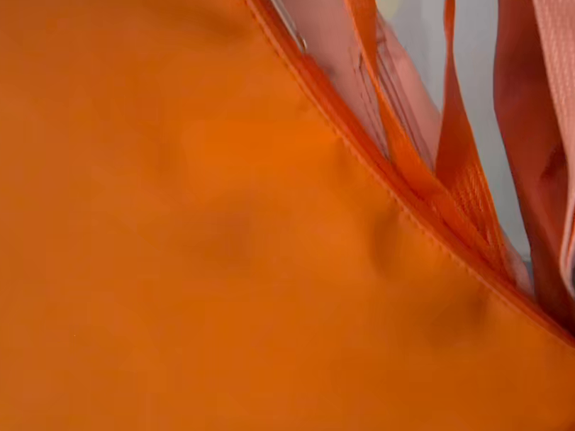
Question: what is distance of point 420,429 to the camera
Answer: It's 0.166 m away.

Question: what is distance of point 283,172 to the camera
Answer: It's 0.155 m away.

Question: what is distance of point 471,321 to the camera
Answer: It's 0.159 m away.

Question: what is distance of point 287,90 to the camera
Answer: It's 0.152 m away.

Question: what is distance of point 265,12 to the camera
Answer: It's 0.148 m away.

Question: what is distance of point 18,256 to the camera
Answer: It's 0.169 m away.

